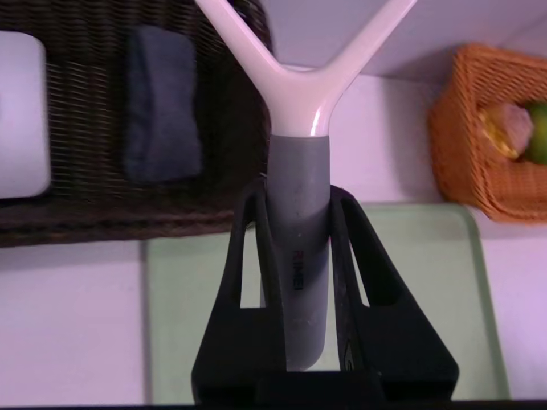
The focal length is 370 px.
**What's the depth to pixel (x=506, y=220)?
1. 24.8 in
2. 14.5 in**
2

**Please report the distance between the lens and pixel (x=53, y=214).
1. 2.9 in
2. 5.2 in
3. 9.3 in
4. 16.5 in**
3

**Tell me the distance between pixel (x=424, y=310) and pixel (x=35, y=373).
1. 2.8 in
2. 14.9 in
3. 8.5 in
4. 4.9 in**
2

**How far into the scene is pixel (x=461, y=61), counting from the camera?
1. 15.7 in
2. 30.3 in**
1

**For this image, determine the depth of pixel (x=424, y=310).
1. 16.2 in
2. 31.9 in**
1

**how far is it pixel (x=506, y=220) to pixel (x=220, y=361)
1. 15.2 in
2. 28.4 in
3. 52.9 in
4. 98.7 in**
1

